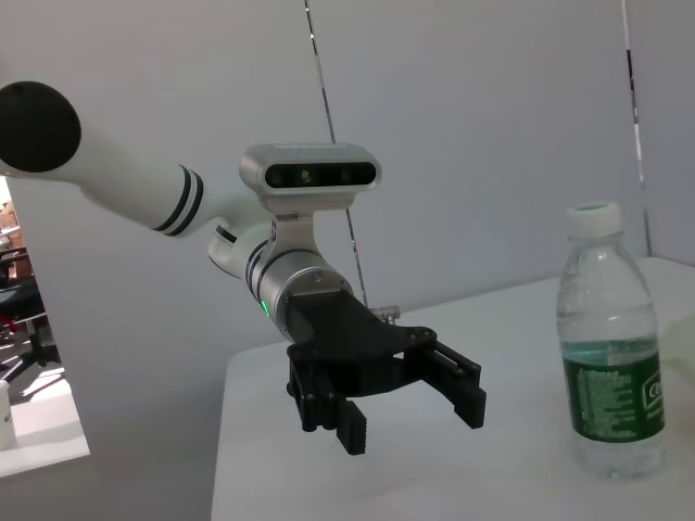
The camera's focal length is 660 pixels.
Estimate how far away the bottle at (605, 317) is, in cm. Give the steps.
Real size ≈ 17.7 cm
Endpoints: (589, 204), (629, 478)
Apparent size = √((629 − 589)² + (478 − 204)²) = 277 px
Distance from the camera = focal length × real size / apparent size = 660 × 17.7 / 277 = 42.2 cm
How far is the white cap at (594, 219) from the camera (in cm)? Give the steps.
Real size ≈ 2.3 cm
Endpoints: (592, 203), (597, 237)
Apparent size = √((597 − 592)² + (237 − 203)²) = 34 px
Distance from the camera = focal length × real size / apparent size = 660 × 2.3 / 34 = 44.6 cm
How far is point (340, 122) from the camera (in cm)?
86.8
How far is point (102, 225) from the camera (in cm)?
85.3
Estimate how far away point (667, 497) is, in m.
0.403
